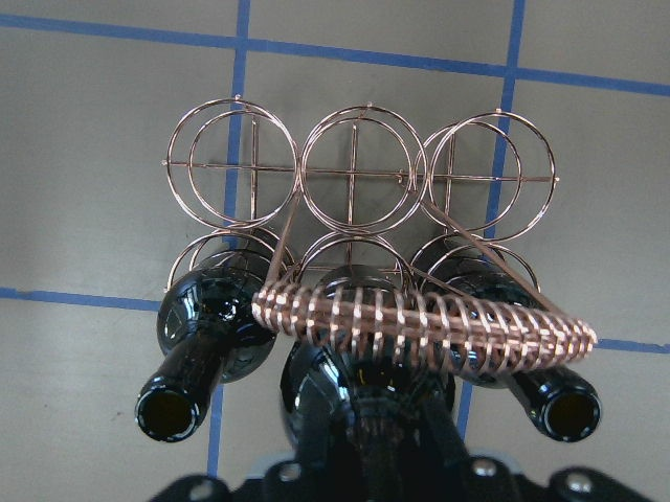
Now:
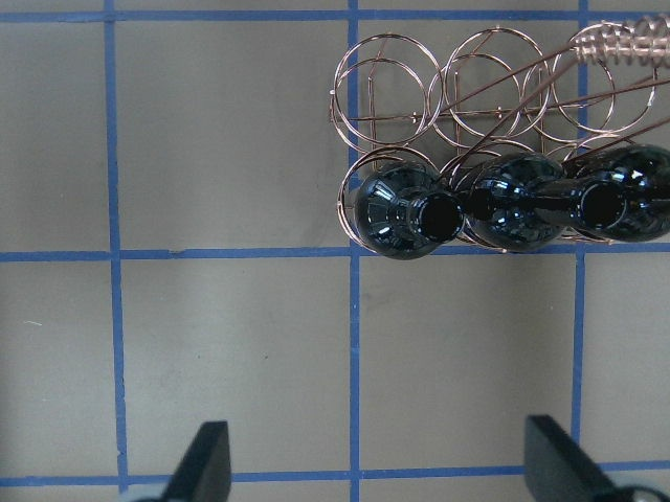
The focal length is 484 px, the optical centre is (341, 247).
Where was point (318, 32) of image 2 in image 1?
[200, 61]
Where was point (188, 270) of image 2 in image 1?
[36, 312]
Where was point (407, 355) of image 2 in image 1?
[272, 426]
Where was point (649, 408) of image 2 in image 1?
out of view
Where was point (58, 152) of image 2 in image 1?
out of view
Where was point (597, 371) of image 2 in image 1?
hidden
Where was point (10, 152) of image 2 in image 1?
out of view
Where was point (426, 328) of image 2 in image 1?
hidden
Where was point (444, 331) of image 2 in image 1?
hidden
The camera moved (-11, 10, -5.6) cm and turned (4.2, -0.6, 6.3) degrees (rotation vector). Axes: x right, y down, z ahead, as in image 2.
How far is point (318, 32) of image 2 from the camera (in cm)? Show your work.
Same point in image 1: (200, 61)
Lens distortion: small
Corrected for the turn = (200, 61) rotated by (-4.2, 0.6, -6.3) degrees = (192, 117)
Disparity in x = 192 - 318 = -126 px
Pixels from centre = 192 - 341 = -149 px
Depth = (focal length * move right - pixels from centre * move ahead) / disparity = (484 * (-11) - (-149) * (-5.6)) / (-126) = (-5324 - 834.4) / (-126) = -6158.4 / (-126) = 48.9 cm
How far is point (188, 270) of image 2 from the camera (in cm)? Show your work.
Same point in image 1: (36, 312)
Lens distortion: small
Corrected for the turn = (36, 312) rotated by (-4.2, 0.6, -6.3) degrees = (49, 381)
Disparity in x = 49 - 188 = -139 px
Pixels from centre = 49 - 341 = -292 px
Depth = (focal length * move right - pixels from centre * move ahead) / disparity = (484 * (-11) - (-292) * (-5.6)) / (-139) = (-5324 - 1635.2) / (-139) = -6959.2 / (-139) = 50.1 cm
